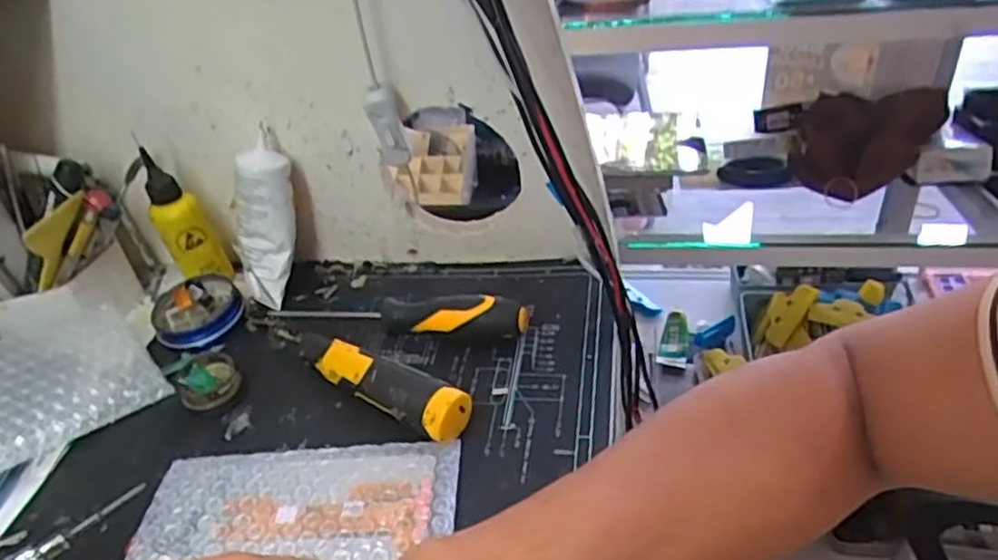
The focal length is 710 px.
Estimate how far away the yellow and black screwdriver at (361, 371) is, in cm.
45.3
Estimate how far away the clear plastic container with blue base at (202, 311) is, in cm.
52.3
